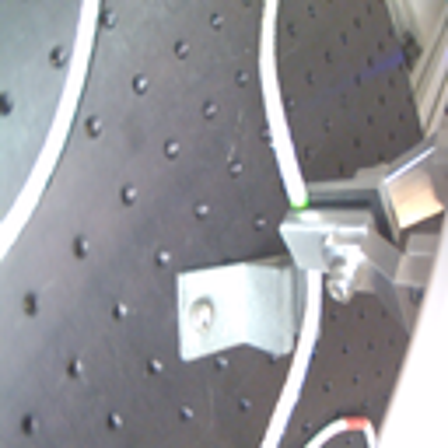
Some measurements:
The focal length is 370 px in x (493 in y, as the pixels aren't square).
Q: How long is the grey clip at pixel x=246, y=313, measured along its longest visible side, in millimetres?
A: roughly 48 mm
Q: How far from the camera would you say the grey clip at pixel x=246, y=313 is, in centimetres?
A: roughly 17.5 cm
